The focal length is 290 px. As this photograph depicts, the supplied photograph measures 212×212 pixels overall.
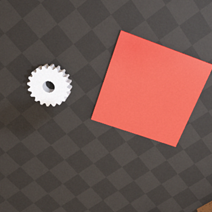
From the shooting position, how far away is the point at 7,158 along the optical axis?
0.378 metres

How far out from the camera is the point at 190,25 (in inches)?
11.82

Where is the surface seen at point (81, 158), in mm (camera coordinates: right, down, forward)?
(-30, 65, 369)

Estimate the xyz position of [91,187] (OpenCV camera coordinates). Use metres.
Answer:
(-0.019, 0.106, 0.383)

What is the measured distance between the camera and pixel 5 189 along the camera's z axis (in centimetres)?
39.5

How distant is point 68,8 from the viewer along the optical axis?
0.307 m

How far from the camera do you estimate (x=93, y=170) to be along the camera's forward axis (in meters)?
0.374

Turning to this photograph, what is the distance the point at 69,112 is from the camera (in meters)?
0.348

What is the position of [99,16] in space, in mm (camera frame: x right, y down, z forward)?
(-7, -94, 306)

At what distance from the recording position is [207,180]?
36.5 cm

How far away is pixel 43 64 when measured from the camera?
330 mm

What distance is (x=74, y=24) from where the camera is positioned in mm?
312
